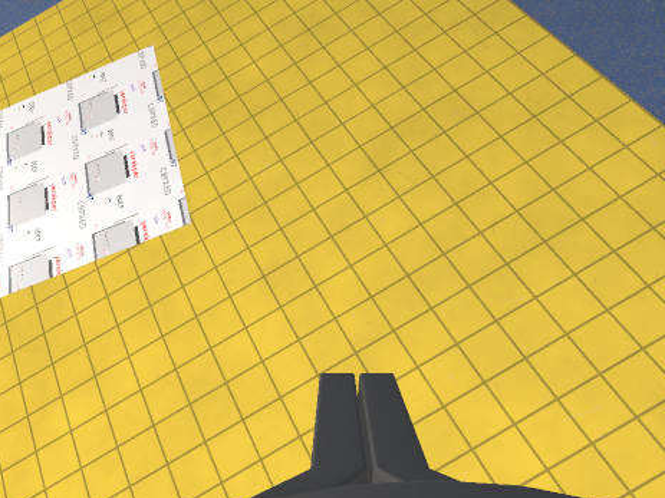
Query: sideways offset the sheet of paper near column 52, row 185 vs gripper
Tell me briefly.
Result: Roughly 221 mm left for the sheet of paper.
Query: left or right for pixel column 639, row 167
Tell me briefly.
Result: From what I can see, right.
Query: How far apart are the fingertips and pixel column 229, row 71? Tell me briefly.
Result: Roughly 435 mm.
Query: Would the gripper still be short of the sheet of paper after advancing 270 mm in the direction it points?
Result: Yes.
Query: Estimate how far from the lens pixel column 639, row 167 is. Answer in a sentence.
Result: The camera is 350 mm from pixel column 639, row 167.
